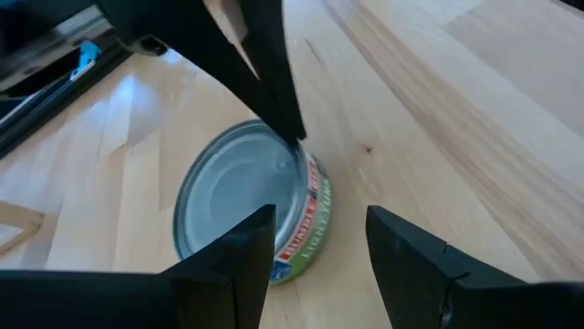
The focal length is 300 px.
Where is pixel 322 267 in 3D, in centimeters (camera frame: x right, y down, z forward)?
(1.4, 4.9, 14.5)

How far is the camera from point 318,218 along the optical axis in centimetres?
13.8

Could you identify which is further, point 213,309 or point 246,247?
point 246,247

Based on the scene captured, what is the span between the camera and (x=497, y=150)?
0.430 ft

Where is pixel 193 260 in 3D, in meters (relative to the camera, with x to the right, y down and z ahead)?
(-0.022, 0.021, 0.065)

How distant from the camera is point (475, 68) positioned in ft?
0.51

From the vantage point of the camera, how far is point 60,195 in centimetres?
32.1

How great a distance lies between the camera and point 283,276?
5.57 inches

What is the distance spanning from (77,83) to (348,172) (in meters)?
0.46

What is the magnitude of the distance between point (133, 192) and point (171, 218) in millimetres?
66

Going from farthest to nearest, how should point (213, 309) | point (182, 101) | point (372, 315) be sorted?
point (182, 101)
point (372, 315)
point (213, 309)

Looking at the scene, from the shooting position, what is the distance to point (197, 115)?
26.2 cm

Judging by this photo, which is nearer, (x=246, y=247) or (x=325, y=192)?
(x=246, y=247)

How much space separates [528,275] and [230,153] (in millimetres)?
139

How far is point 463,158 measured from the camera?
5.37 inches

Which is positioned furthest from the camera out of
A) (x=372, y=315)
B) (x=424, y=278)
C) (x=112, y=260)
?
(x=112, y=260)

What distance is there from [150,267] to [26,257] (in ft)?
0.63

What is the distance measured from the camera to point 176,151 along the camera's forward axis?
253 mm

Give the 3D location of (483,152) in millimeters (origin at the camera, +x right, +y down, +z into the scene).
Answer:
(86, -7, 134)

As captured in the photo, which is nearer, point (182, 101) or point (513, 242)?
point (513, 242)

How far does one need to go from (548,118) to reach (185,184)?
0.18 meters

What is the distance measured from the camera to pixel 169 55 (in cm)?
35.4

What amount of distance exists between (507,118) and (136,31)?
0.16 m
